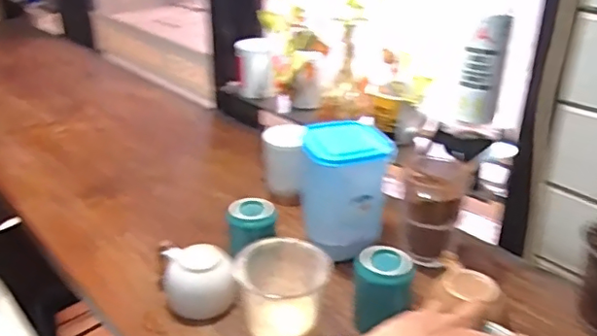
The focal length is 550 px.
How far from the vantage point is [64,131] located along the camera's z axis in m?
1.020

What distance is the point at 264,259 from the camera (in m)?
0.569

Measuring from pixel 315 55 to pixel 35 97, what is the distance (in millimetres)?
604

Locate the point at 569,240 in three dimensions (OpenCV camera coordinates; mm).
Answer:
(312, 83, 662)

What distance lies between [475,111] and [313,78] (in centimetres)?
29.8

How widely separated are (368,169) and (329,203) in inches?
2.56

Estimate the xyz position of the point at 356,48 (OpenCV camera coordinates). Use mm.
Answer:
(89, -186, 856)

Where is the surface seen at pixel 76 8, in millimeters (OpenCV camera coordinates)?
(-677, -487, 1633)

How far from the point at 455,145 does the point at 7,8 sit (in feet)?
5.917

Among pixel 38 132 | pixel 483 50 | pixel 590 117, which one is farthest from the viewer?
pixel 38 132

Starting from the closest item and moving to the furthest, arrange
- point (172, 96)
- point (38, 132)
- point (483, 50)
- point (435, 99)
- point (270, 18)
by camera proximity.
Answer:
1. point (483, 50)
2. point (435, 99)
3. point (270, 18)
4. point (38, 132)
5. point (172, 96)

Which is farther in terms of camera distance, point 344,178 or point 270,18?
point 270,18

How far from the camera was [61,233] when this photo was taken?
0.759 metres

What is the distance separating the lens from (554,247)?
0.676 meters

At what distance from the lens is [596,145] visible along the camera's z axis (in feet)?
1.996

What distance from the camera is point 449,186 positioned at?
649 millimetres

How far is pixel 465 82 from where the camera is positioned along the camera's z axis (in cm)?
71.6

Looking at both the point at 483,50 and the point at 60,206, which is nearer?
the point at 483,50

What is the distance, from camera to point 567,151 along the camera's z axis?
2.073 feet

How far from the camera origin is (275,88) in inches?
38.39

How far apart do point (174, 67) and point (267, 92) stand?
486 mm

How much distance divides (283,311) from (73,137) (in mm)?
642

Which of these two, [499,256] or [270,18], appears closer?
[499,256]
